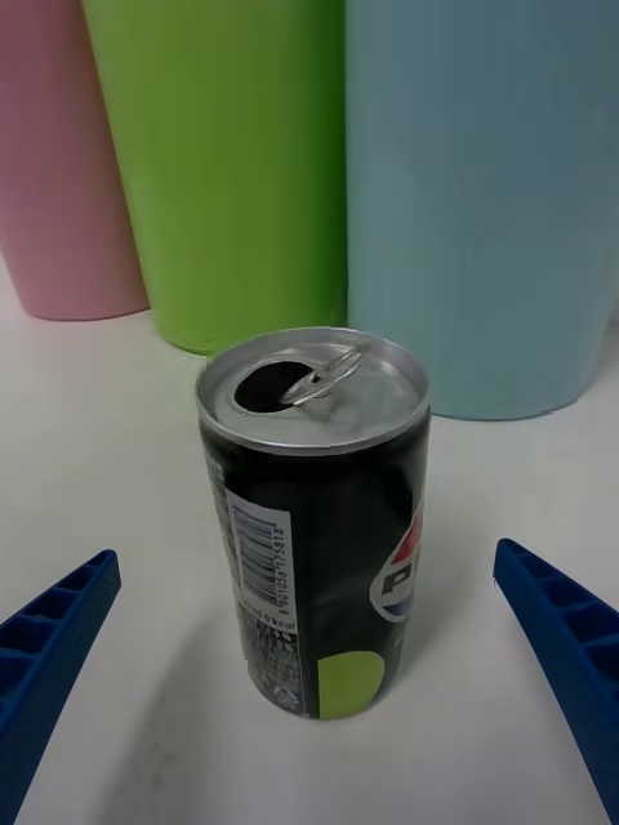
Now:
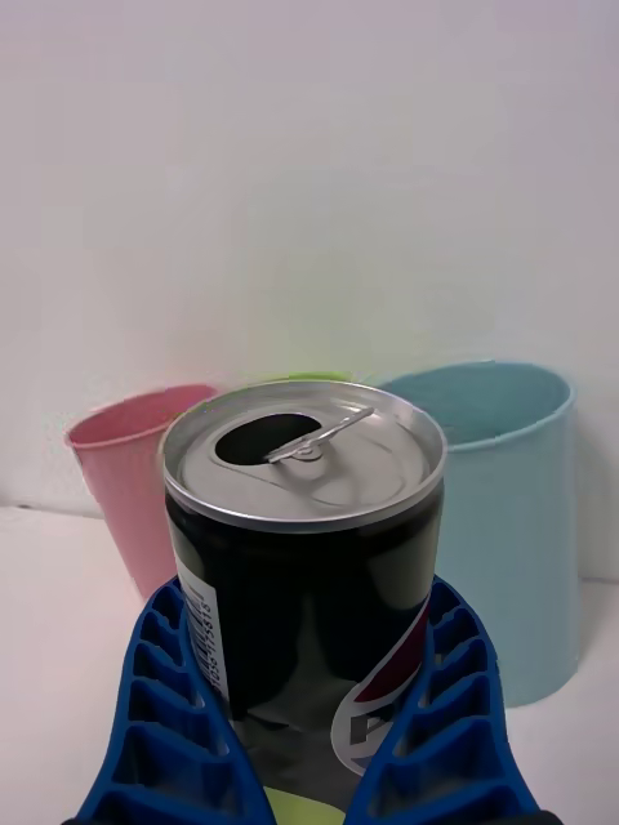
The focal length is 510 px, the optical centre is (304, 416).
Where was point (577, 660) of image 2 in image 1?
[586, 387]
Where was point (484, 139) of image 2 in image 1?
out of view
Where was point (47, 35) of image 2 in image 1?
out of view
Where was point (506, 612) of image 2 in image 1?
[536, 261]
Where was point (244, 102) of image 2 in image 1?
out of view
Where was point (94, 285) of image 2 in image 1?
out of view
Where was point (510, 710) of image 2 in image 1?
[492, 427]
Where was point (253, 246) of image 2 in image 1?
out of view
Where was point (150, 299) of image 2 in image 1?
out of view
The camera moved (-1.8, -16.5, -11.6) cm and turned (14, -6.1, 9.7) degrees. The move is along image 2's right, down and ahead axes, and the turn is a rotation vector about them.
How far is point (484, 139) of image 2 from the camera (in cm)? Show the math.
Match in image 1: out of view, so can't triangulate
Depth by eye ≈ 36.9 cm
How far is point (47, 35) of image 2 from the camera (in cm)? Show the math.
Match in image 1: out of view, so can't triangulate
Depth by eye ≈ 50.1 cm
